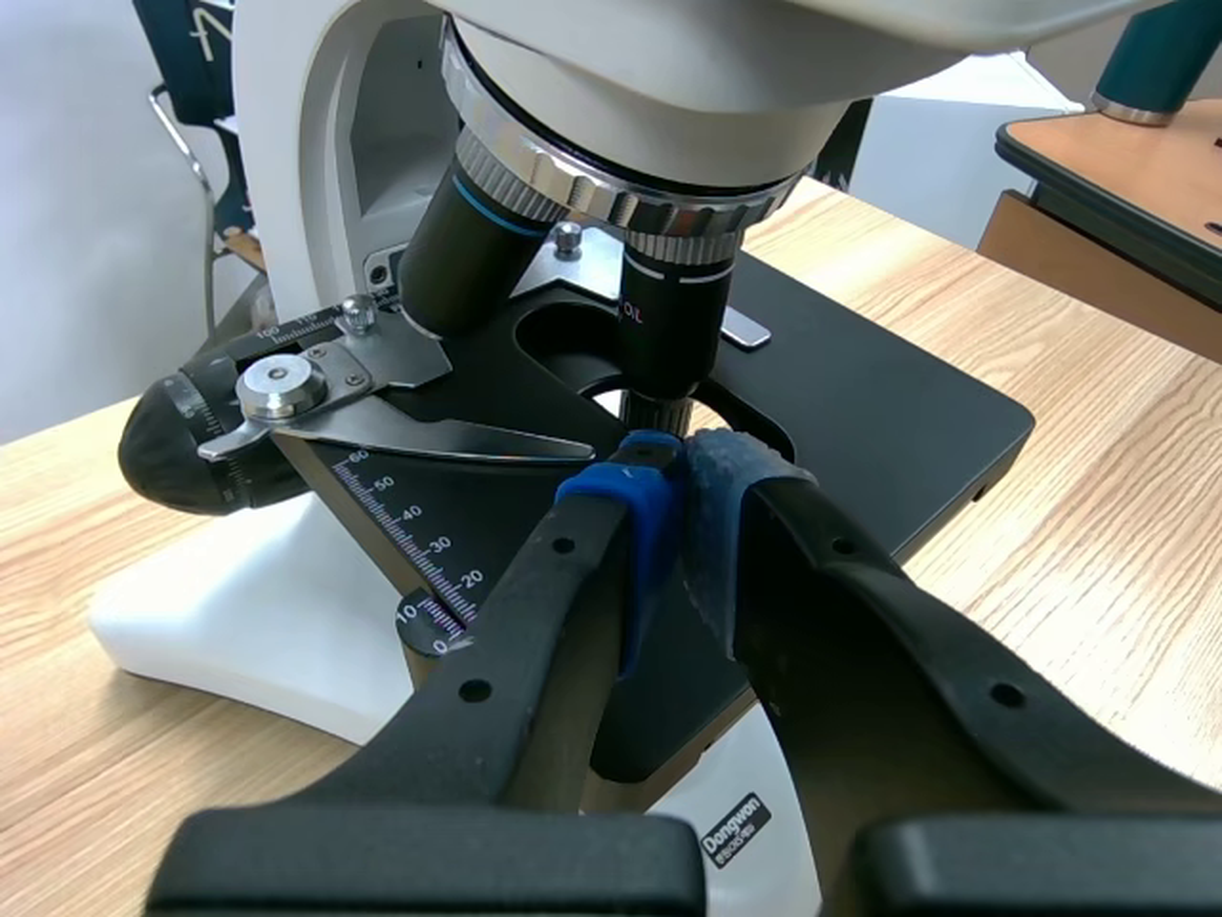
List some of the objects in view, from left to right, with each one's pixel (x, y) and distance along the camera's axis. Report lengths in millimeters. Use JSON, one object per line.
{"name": "black chair", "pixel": [189, 41], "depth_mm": 1060}
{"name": "white microscope", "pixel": [445, 188], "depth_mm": 140}
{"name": "dark green cup", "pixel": [1158, 62], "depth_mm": 878}

